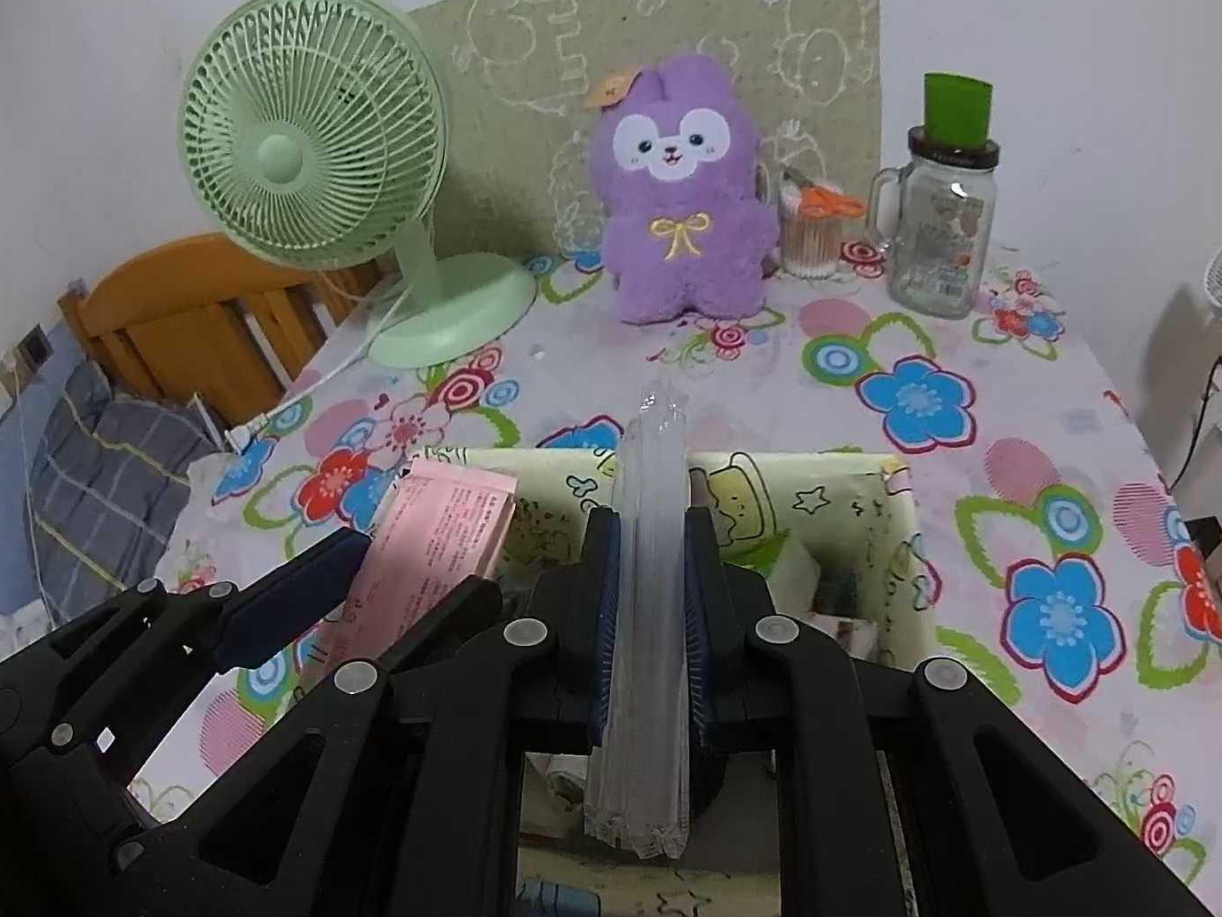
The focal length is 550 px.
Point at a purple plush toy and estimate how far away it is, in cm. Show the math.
Location: (687, 234)
Endpoints: (604, 202), (754, 180)
Apparent size = √((754 − 604)² + (202 − 180)²) = 152 px
Physical size ≈ 11.8 cm
Depth = focal length × physical size / apparent size = 550 × 11.8 / 152 = 42.7 cm
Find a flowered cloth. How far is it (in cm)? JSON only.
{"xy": [1062, 583], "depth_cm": 21.3}
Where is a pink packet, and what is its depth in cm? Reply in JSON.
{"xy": [446, 518], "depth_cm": 14.1}
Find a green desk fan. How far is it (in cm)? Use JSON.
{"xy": [313, 133], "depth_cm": 26.8}
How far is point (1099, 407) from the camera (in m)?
0.294
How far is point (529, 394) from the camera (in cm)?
39.0
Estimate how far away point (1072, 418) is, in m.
0.293
